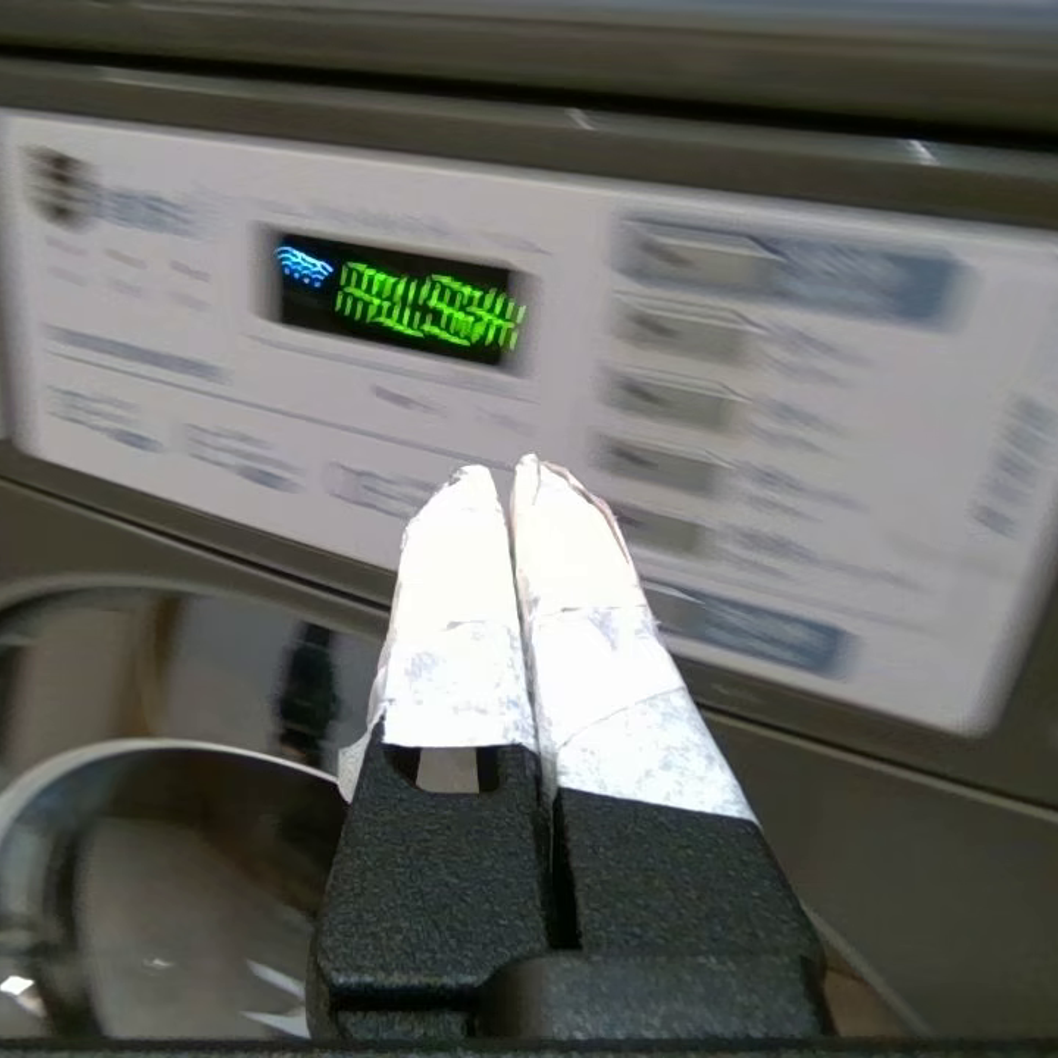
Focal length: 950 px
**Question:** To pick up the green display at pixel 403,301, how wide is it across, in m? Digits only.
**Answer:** 0.024

